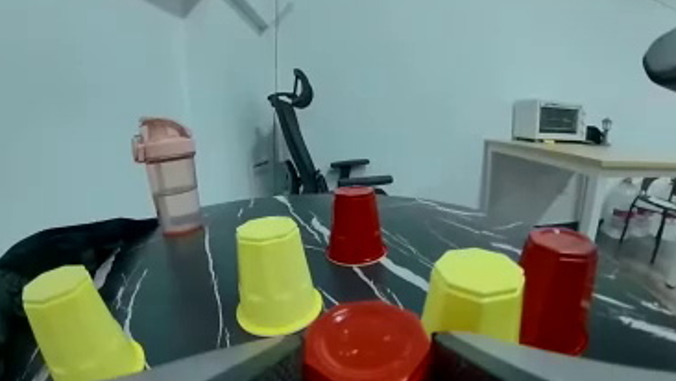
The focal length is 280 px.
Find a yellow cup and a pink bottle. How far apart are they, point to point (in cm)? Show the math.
Yellow cup: pixel (276, 293), depth ≈ 19.1 cm
Pink bottle: pixel (165, 148), depth ≈ 35.9 cm
Offset across the image ≈ 26.5 cm
Depth offset = 35.9 - 19.1 = 16.8 cm
Distance = sqrt(offset across the image^2 + depth offset^2) = sqrt(26.5^2 + 16.8^2) = 31.4 cm
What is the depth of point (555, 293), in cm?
14.8
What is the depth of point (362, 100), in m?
1.652
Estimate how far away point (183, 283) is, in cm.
26.1
